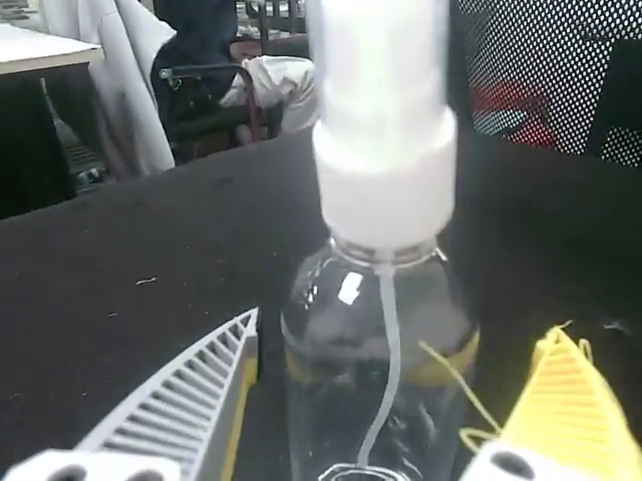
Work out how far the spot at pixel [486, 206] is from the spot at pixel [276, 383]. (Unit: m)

Roughly 0.204 m

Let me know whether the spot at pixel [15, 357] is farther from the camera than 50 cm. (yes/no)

No

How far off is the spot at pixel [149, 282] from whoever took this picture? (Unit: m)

Roughly 0.256 m

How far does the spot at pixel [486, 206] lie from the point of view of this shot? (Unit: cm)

Roughly 31.9 cm

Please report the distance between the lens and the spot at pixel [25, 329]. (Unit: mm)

Roughly 226 mm

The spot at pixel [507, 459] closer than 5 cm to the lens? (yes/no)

No

